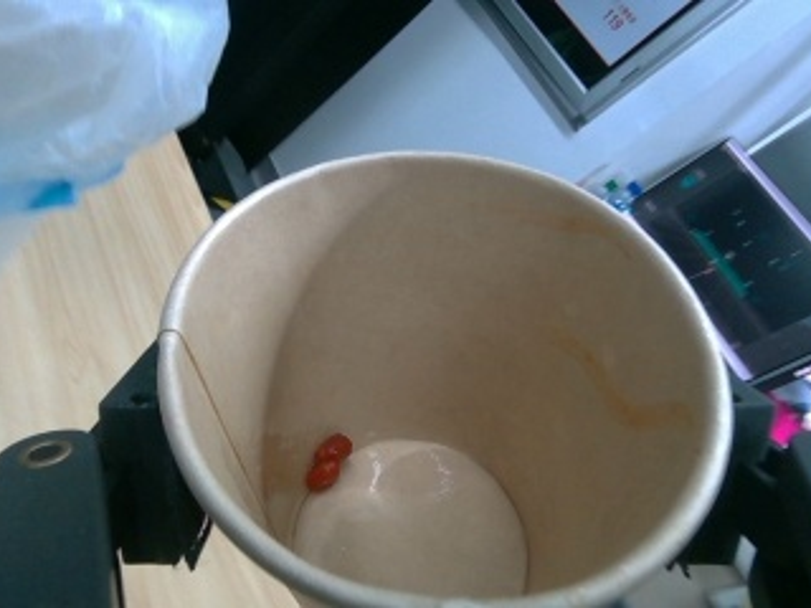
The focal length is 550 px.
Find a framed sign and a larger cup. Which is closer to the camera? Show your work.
Framed sign: at (591, 44), depth ≈ 130.5 cm
Larger cup: at (424, 307), depth ≈ 12.5 cm
Compare the depths: 12.5 < 130.5
Answer: larger cup
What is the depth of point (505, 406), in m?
0.129
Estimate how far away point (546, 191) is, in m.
0.093
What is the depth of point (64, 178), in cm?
21.2
